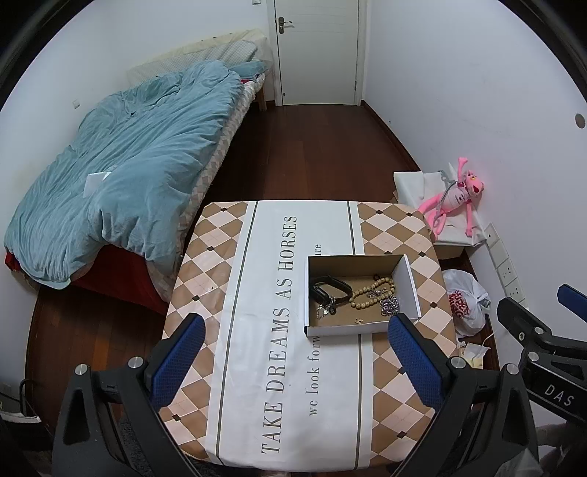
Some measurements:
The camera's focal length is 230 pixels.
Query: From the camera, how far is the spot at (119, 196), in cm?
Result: I'd estimate 38.6 cm.
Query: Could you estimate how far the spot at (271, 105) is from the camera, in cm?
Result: The camera is 209.1 cm from the spot at (271, 105).
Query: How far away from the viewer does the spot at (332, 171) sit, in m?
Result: Around 1.341 m.
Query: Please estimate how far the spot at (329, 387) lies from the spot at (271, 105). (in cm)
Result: Around 254.7 cm, point to point.
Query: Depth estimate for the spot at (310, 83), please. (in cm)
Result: Around 187.7 cm.
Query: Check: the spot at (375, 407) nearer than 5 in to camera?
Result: Nope.
